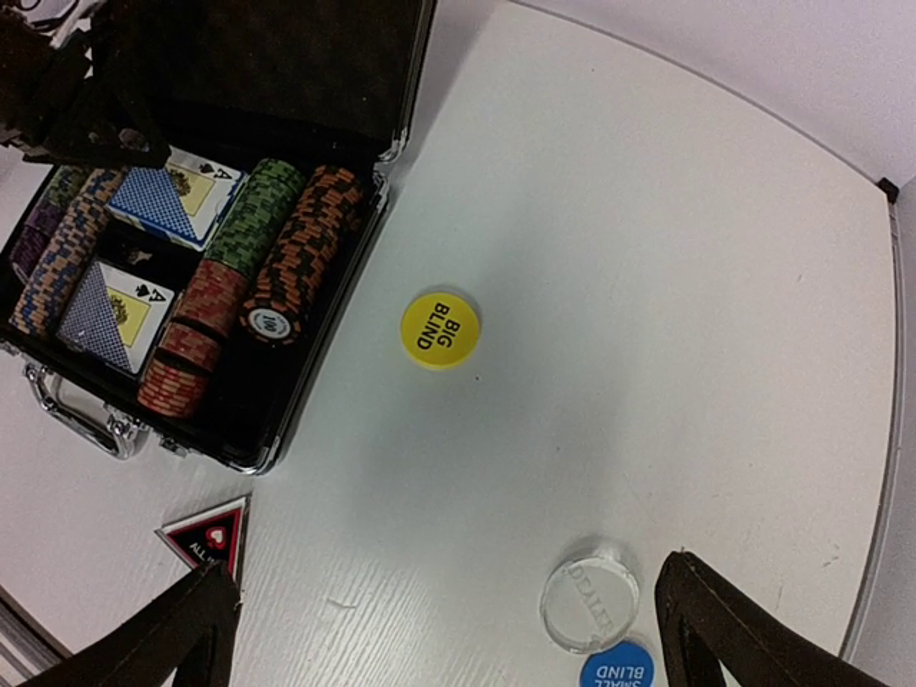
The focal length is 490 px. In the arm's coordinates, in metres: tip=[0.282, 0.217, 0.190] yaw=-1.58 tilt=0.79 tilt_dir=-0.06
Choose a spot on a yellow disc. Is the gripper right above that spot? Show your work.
Yellow disc: pixel (440, 329)
Where the gripper would land: (431, 537)
Offset right in the image ~ 0.007 m
Offset up in the image ~ 0.128 m
Image right, in the arm's axes = (cos(yaw), sin(yaw)) = (cos(-1.58), sin(-1.58)) = (-0.009, -1.000)
Image up, in the arm's axes = (-sin(yaw), cos(yaw)) = (1.000, -0.009)
Move = offset right * image right + offset up * image up = 0.007 * (-0.009, -1.000) + 0.128 * (1.000, -0.009) = (0.128, -0.008) m
Goal = tip + move = (0.282, 0.217) + (0.128, -0.008) = (0.410, 0.209) m
Length of the move = sqrt(0.128**2 + (-0.008)**2) = 0.128 m
Lined up (within 0.02 m)? 0.128 >= 0.02, so no
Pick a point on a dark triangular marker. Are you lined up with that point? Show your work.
Dark triangular marker: pixel (211, 534)
Where the gripper would land: (431, 537)
Offset right in the image ~ -0.136 m
Offset up in the image ~ -0.004 m
Image right, in the arm's axes = (cos(yaw), sin(yaw)) = (cos(-1.58), sin(-1.58)) = (-0.009, -1.000)
Image up, in the arm's axes = (-sin(yaw), cos(yaw)) = (1.000, -0.009)
Move = offset right * image right + offset up * image up = -0.136 * (-0.009, -1.000) + (-0.004) * (1.000, -0.009) = (-0.003, 0.136) m
Goal = tip + move = (0.282, 0.217) + (-0.003, 0.136) = (0.279, 0.353) m
Length of the move = sqrt((-0.003)**2 + 0.136**2) = 0.136 m
Lined up (within 0.02 m)? 0.136 >= 0.02, so no
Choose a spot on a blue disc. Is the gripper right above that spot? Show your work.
Blue disc: pixel (624, 669)
Where the gripper would land: (431, 537)
Offset right in the image ~ 0.119 m
Offset up in the image ~ -0.095 m
Image right, in the arm's axes = (cos(yaw), sin(yaw)) = (cos(-1.58), sin(-1.58)) = (-0.009, -1.000)
Image up, in the arm's axes = (-sin(yaw), cos(yaw)) = (1.000, -0.009)
Move = offset right * image right + offset up * image up = 0.119 * (-0.009, -1.000) + (-0.095) * (1.000, -0.009) = (-0.096, -0.118) m
Goal = tip + move = (0.282, 0.217) + (-0.096, -0.118) = (0.186, 0.099) m
Length of the move = sqrt((-0.096)**2 + (-0.118)**2) = 0.152 m
Lined up (within 0.02 m)? 0.152 >= 0.02, so no
